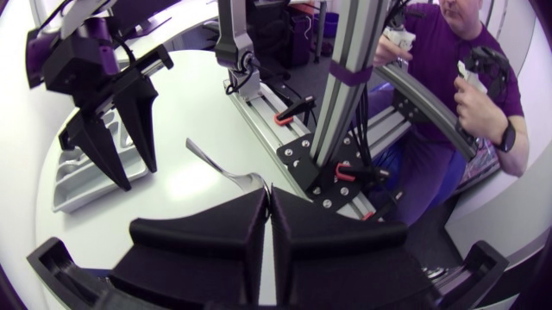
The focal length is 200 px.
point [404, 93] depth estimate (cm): 48.0
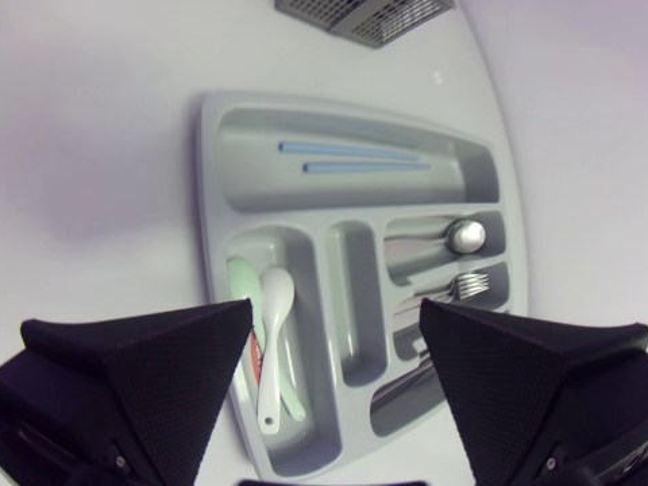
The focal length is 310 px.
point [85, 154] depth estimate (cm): 14.9
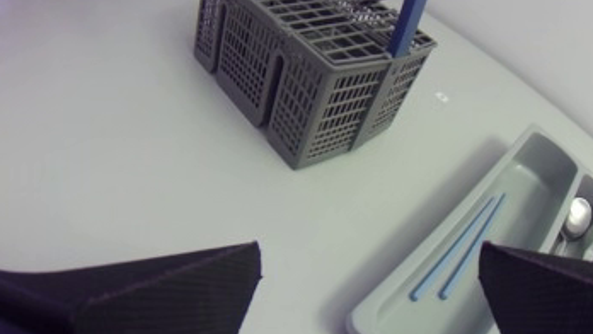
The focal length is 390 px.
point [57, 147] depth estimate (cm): 31.1
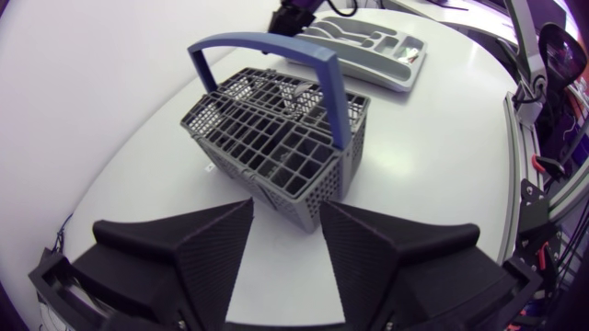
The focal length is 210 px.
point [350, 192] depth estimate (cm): 28.3
